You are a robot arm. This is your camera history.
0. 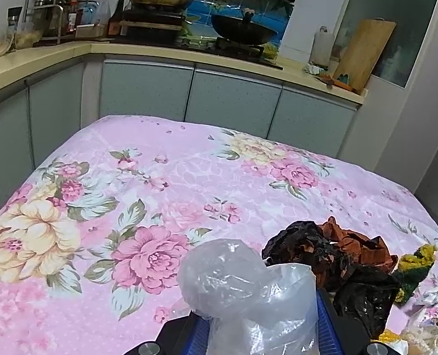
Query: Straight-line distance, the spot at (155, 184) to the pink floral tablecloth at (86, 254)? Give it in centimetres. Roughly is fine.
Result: The distance from the spot at (155, 184) to the pink floral tablecloth at (86, 254) is 13 cm.
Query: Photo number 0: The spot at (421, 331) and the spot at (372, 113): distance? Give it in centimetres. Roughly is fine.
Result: In the real scene, the spot at (421, 331) and the spot at (372, 113) are separated by 112 cm, point to point.
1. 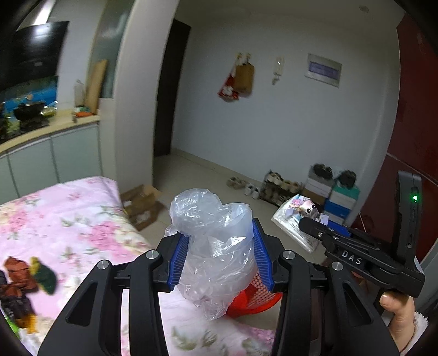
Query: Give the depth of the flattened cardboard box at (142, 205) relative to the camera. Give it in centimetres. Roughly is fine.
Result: The camera is separated from the flattened cardboard box at (142, 205) by 107 cm.
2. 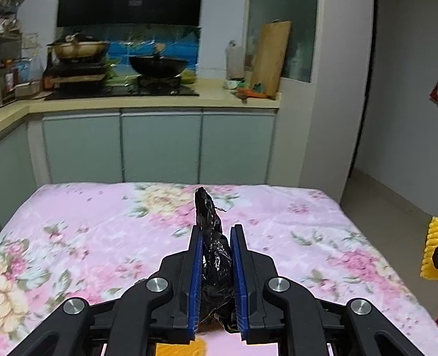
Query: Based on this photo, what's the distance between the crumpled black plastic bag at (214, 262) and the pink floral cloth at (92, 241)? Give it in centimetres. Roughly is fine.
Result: In the real scene, the crumpled black plastic bag at (214, 262) and the pink floral cloth at (92, 241) are separated by 34 cm, point to point.
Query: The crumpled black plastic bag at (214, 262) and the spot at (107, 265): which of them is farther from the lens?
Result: Between the crumpled black plastic bag at (214, 262) and the spot at (107, 265), the one lying at greater depth is the spot at (107, 265).
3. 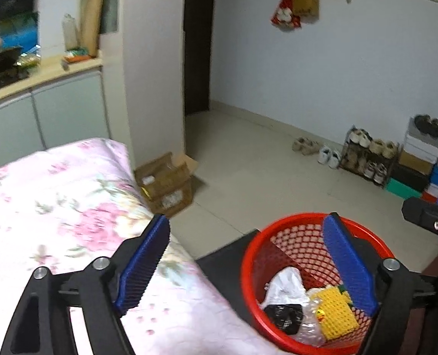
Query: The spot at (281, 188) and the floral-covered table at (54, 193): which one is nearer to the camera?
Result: From the camera's viewpoint, the closer of the spot at (281, 188) and the floral-covered table at (54, 193) is the floral-covered table at (54, 193).
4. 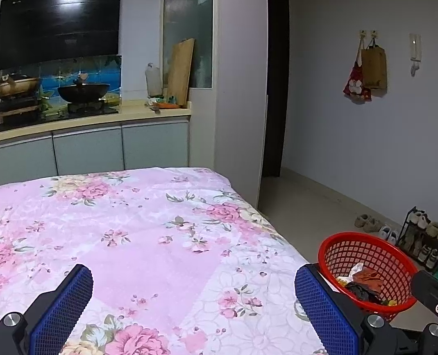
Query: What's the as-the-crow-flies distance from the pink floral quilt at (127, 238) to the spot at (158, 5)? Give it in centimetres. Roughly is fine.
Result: Measured in 3D, the distance from the pink floral quilt at (127, 238) to the spot at (158, 5) is 185 cm.
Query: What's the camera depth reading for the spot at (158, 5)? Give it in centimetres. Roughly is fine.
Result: The spot at (158, 5) sits 154 cm from the camera.
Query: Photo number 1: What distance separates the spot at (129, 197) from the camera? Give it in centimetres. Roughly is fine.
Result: The spot at (129, 197) has a depth from the camera of 108 cm.
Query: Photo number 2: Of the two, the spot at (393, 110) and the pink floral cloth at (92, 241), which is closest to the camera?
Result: Comparing the spot at (393, 110) with the pink floral cloth at (92, 241), the nearer to the camera is the pink floral cloth at (92, 241).
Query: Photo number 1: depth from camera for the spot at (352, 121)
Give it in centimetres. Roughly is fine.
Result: Relative to the camera, the spot at (352, 121) sits at a depth of 125 cm.
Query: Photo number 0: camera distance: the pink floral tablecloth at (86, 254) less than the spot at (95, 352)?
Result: no
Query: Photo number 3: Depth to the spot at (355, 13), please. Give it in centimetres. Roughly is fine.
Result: The z-distance from the camera to the spot at (355, 13) is 115 cm.
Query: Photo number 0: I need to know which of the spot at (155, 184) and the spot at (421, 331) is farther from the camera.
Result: Of the spot at (155, 184) and the spot at (421, 331), the more remote from the camera is the spot at (155, 184).
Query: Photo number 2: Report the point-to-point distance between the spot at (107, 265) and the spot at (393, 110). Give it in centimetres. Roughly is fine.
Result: Measured in 3D, the distance from the spot at (107, 265) to the spot at (393, 110) is 244 cm.
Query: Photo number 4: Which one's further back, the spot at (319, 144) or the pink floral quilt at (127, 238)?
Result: When the spot at (319, 144) and the pink floral quilt at (127, 238) are compared by camera distance, the farther is the spot at (319, 144).
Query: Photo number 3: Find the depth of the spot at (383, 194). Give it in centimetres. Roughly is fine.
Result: The camera sees the spot at (383, 194) at a depth of 133 cm.
